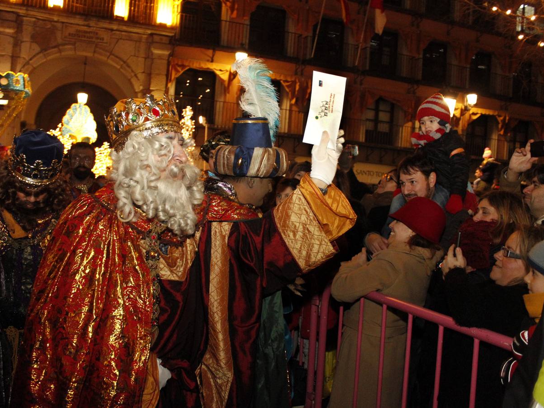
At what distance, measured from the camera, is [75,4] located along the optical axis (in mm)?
17011

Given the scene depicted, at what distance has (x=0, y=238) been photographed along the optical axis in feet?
10.5

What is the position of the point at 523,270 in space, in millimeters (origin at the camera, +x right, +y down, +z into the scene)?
(1381, 367, 2845)

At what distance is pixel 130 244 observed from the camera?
2502mm

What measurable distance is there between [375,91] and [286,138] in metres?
4.81

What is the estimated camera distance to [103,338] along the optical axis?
2338 millimetres

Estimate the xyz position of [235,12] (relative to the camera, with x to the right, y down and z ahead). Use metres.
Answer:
(-1.44, -7.45, 19.94)

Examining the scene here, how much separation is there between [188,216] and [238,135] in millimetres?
756

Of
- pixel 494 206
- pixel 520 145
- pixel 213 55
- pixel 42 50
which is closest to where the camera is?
pixel 494 206

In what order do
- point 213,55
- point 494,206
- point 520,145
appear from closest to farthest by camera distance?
1. point 494,206
2. point 213,55
3. point 520,145

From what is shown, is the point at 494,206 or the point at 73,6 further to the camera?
the point at 73,6

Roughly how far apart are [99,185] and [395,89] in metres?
18.5

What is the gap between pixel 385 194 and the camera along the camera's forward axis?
5.67 metres

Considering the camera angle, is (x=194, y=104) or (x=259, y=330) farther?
(x=194, y=104)

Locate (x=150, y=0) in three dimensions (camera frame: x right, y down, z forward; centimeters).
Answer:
(-417, -701, 1759)

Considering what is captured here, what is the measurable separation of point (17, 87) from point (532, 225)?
33.8ft

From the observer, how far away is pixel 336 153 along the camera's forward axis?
98.1 inches

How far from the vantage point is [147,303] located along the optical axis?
7.91 feet

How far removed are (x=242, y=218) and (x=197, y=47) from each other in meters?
18.1

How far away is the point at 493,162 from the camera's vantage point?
7.18m

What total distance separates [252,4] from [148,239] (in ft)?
63.8

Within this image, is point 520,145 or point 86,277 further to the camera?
point 520,145

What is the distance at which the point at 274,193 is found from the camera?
200 inches
